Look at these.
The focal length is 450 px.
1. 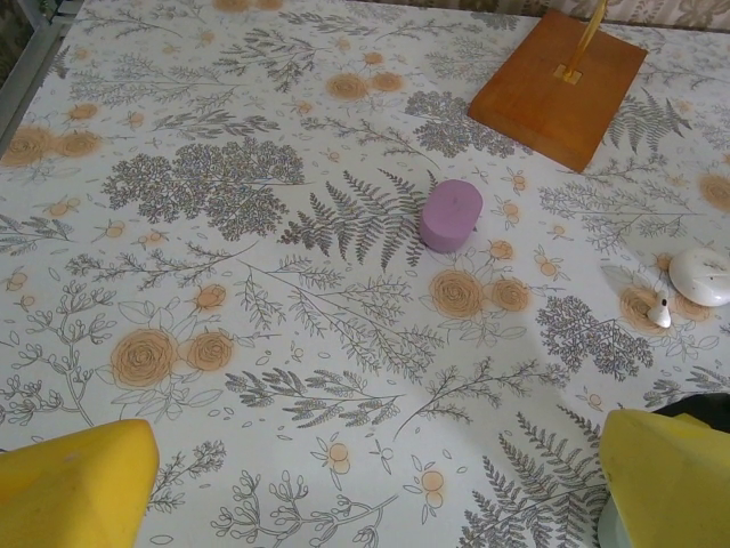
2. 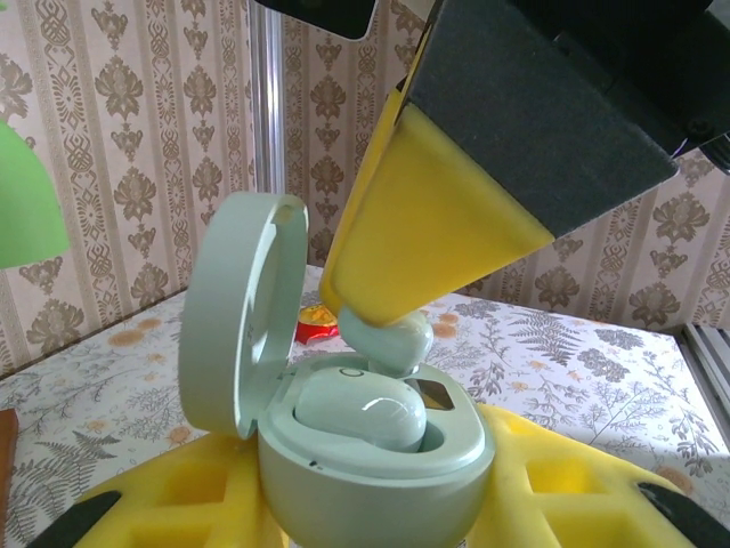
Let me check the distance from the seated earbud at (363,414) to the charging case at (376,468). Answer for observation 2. Measured in 3D, the distance from the seated earbud at (363,414) to the charging case at (376,468) is 1.0 centimeters.
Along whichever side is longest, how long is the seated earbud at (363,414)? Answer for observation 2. In the real world, the longest dimension of the seated earbud at (363,414) is about 2.0 centimeters.
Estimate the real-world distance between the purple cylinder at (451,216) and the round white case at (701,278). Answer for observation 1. The vector from the purple cylinder at (451,216) to the round white case at (701,278) has a length of 19.7 centimeters.
